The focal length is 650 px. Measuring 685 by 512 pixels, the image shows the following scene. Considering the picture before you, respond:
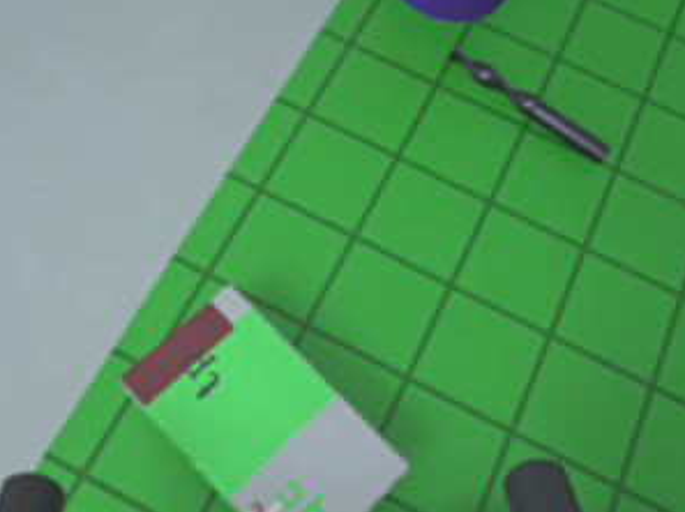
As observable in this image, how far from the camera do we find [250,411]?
0.18 meters

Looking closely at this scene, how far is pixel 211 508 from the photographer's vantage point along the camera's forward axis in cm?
18.6

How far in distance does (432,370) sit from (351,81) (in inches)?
4.55

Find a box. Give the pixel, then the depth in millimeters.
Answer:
[264, 430], 175 millimeters

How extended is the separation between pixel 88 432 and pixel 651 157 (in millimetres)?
228

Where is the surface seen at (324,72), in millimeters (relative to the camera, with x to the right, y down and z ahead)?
(-8, -69, 259)

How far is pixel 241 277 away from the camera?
0.22m

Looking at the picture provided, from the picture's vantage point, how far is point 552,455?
0.21m

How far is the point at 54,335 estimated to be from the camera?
3.246ft

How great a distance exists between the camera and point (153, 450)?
0.19m

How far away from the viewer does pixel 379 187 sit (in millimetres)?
242

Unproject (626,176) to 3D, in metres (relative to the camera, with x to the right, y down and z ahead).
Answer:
(0.106, -0.029, 0.261)

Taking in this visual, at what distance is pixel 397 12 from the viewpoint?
10.92 inches
